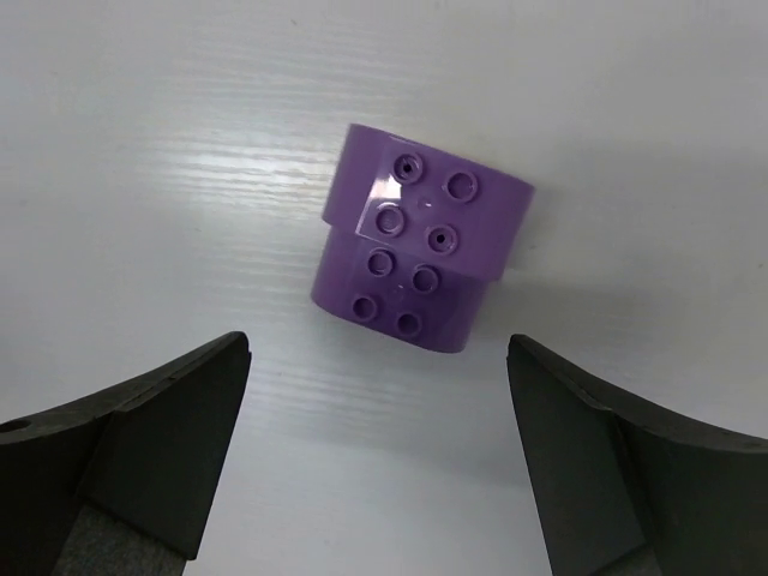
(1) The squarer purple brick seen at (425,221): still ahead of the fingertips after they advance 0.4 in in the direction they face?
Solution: yes
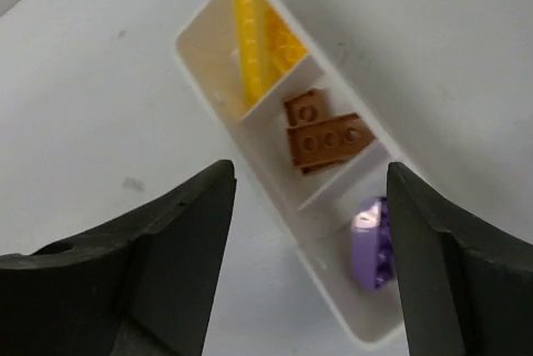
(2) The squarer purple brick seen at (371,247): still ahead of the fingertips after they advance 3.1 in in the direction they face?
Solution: no
